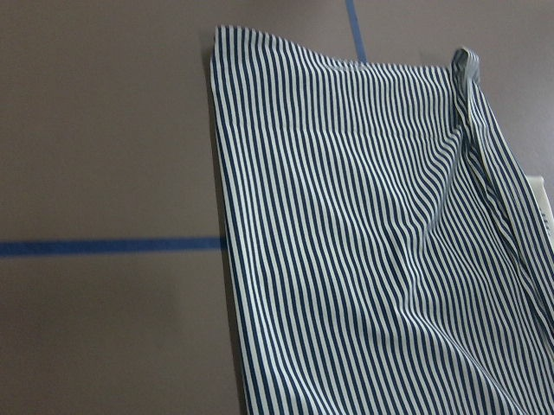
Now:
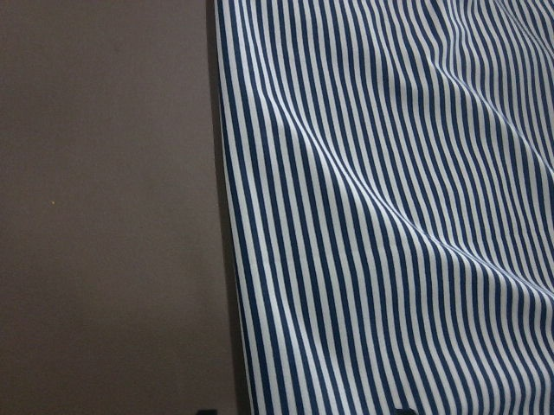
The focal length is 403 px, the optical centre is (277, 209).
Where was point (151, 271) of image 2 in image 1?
out of view
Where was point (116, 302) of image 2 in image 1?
out of view
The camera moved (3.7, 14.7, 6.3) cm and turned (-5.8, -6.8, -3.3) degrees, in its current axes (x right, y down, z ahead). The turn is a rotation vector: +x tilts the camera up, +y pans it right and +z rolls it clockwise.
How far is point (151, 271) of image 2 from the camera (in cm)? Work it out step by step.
In image 1: out of view, so can't triangulate
Depth ≈ 17.9 cm
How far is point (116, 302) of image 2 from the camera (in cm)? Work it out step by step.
In image 1: out of view, so can't triangulate
Depth ≈ 17.3 cm
